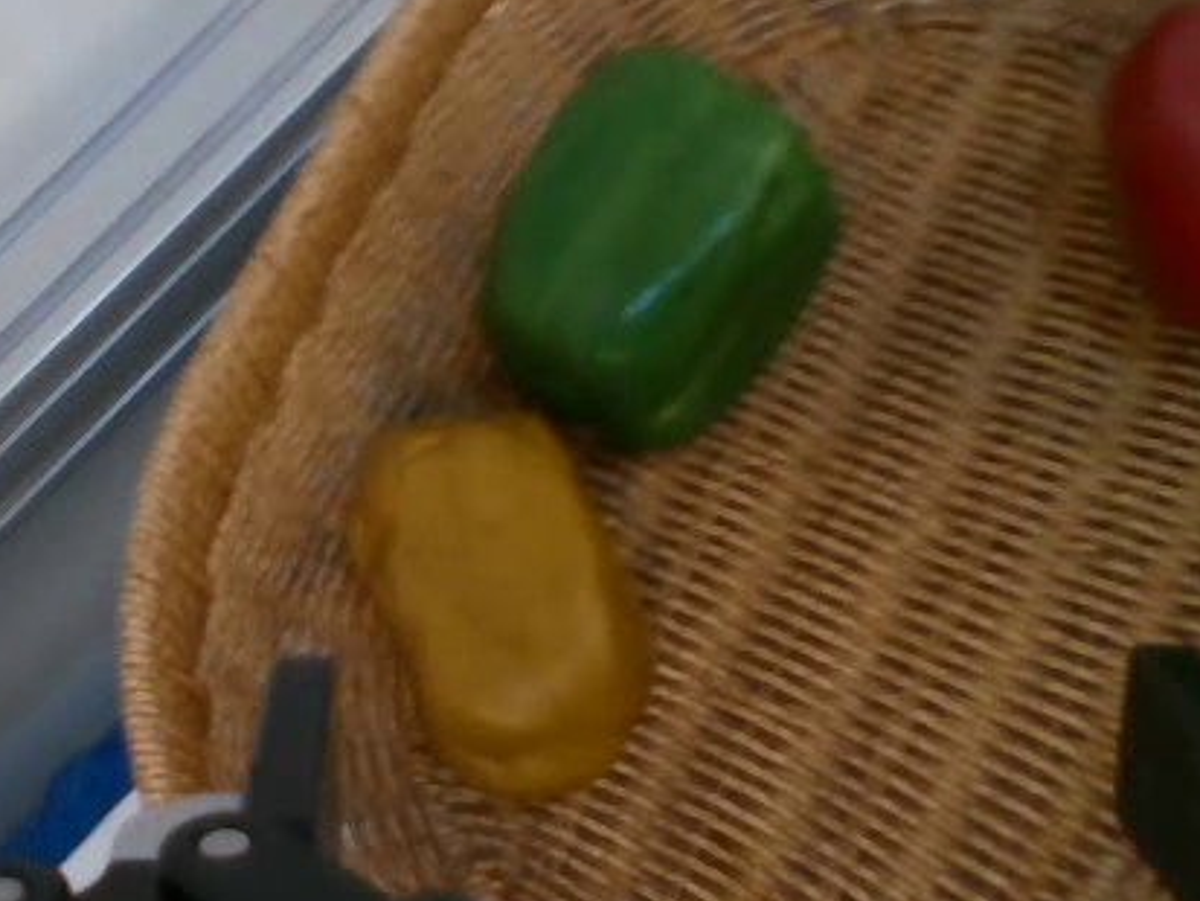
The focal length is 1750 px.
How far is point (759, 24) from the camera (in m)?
0.471
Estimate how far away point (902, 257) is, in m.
0.439
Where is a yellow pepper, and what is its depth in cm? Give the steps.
Location: (492, 571)
Endpoints: (430, 426), (584, 784)
Apparent size = √((584 − 430)² + (784 − 426)²) = 390 px
Physical size ≈ 8.5 cm
Distance = focal length × physical size / apparent size = 1750 × 8.5 / 390 = 38.1 cm
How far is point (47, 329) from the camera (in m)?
0.541
